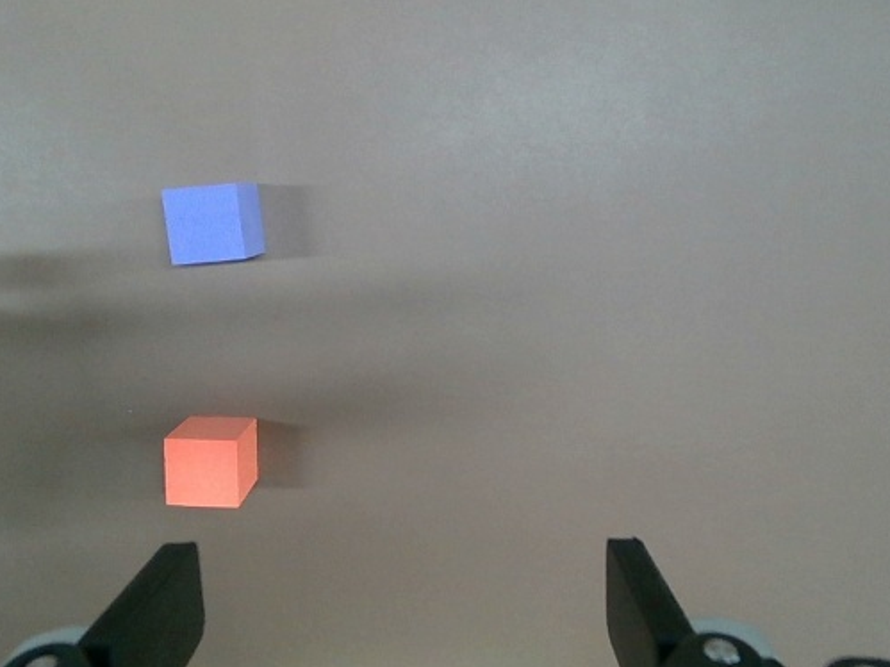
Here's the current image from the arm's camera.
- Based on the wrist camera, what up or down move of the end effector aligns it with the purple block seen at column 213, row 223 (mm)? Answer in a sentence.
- In the tool frame, the up-or-down offset from the tool line to the purple block seen at column 213, row 223 is 77 millimetres up.
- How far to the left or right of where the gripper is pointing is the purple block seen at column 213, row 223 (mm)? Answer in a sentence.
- For the fingers to line up with the purple block seen at column 213, row 223, the hand should shift 170 millimetres left.
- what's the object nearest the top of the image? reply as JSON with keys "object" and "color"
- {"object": "block", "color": "blue"}
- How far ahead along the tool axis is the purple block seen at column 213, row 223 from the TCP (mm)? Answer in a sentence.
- The remaining forward travel before the fingers are even with the purple block seen at column 213, row 223 is 385 millimetres.
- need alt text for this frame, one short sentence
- Two colored blocks sit on a plain gray surface in front of an open gripper.
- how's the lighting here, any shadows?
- Dim and uneven, with soft shadows on the left
